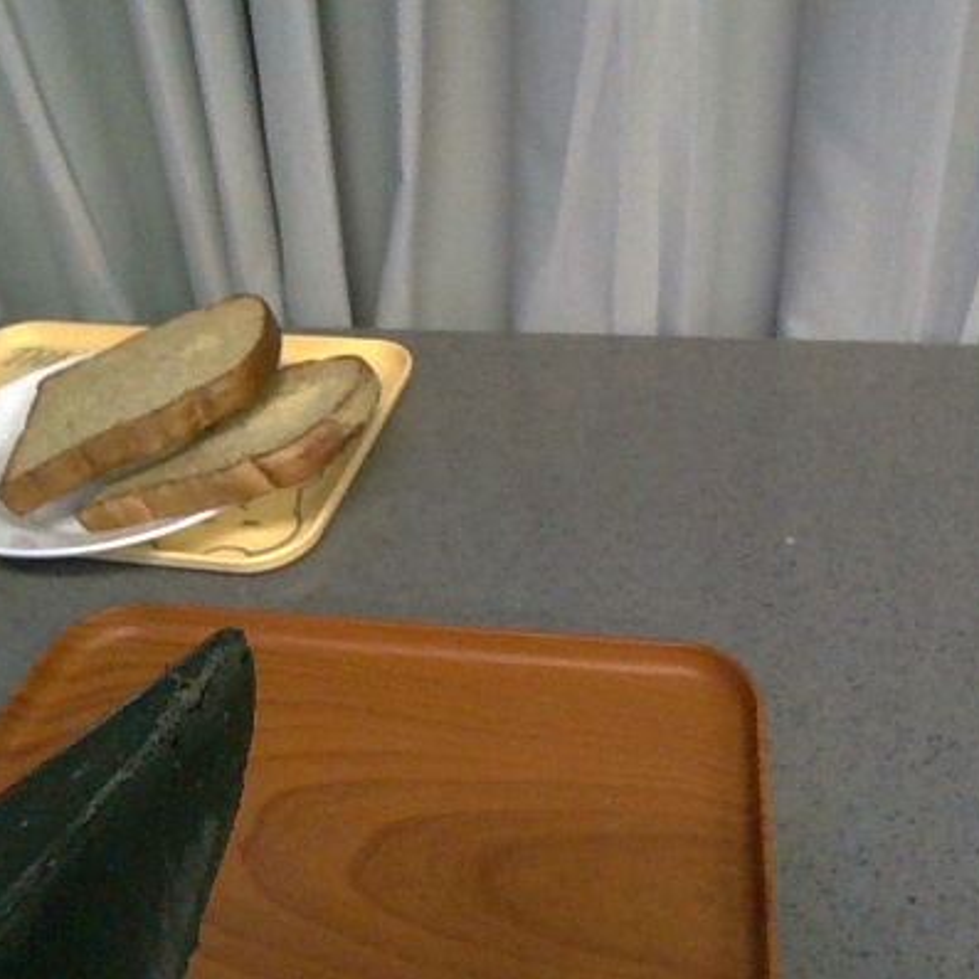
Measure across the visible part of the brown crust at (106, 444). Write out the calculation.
Physical size: about 15.4 cm
Endpoints: (9, 508), (280, 333)
Size in the image = sqrt((280 - 9)^2 + (508 - 333)^2) = 323 px
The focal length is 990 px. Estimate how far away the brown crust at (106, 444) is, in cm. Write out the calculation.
Distance from the camera = focal length * physical size / size in the image = 990 * 15.4 / 323 = 47.2 cm
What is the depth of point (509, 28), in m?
0.577
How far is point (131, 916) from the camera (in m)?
0.077
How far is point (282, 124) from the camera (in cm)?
61.4
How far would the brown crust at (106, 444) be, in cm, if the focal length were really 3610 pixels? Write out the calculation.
Distance from the camera = focal length * physical size / size in the image = 3610 * 15.4 / 323 = 172.1 cm
